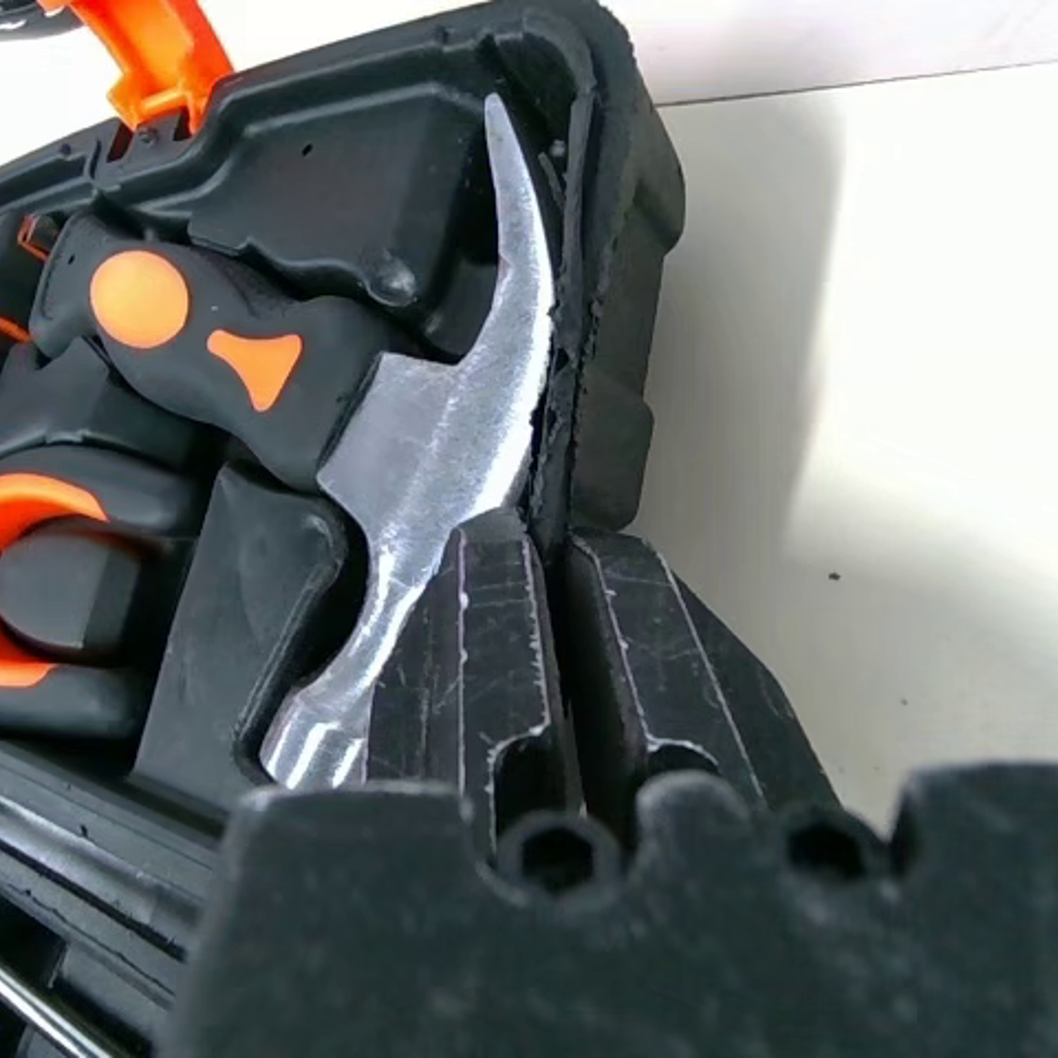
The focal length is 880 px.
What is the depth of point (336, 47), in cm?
15.5
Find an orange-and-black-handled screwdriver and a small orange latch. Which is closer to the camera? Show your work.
Orange-and-black-handled screwdriver: pixel (252, 362), depth ≈ 14.6 cm
Small orange latch: pixel (164, 42), depth ≈ 17.7 cm
Compare the depths: 14.6 < 17.7
Answer: orange-and-black-handled screwdriver
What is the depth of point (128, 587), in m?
0.157
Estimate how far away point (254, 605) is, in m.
0.127
